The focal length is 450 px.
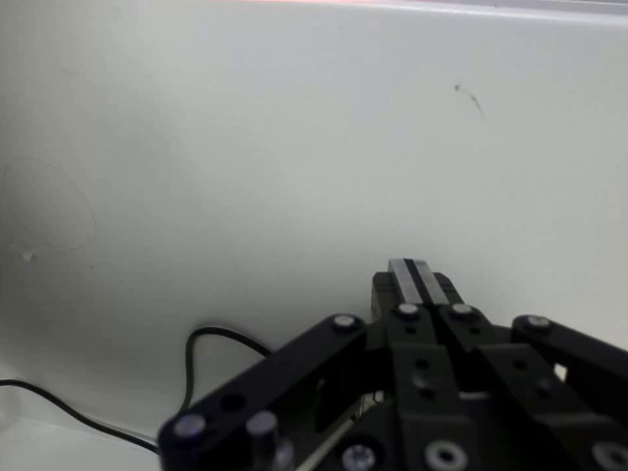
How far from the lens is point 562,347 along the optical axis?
0.366 feet

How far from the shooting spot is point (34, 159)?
0.35m

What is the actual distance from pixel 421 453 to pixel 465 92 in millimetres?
217

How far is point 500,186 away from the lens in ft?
0.89

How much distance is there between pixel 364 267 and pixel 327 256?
0.094 feet

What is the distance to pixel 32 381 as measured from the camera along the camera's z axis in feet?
1.88

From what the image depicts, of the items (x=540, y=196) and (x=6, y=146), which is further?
(x=6, y=146)

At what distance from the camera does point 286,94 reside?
0.880 ft

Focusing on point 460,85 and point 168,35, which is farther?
point 168,35

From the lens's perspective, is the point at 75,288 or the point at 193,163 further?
the point at 75,288

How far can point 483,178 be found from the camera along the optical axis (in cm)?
27.1

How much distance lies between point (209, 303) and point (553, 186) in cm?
28.8

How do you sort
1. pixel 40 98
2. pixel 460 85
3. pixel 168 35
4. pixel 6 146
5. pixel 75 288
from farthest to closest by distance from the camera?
1. pixel 75 288
2. pixel 6 146
3. pixel 40 98
4. pixel 168 35
5. pixel 460 85

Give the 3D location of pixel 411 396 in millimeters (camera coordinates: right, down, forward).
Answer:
(19, 31, 86)

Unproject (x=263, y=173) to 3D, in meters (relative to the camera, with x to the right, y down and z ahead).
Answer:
(-0.034, -0.043, 0.306)

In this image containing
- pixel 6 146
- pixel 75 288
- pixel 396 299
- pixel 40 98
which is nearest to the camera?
pixel 396 299

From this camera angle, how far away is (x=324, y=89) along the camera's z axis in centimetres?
26.1

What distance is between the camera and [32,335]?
1.661ft

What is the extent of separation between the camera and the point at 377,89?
254 mm

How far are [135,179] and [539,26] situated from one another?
0.907 feet

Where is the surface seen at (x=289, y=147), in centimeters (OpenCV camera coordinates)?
(-1.6, -5.7, 28.9)

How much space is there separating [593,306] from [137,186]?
0.34 meters

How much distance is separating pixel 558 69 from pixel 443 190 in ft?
0.29
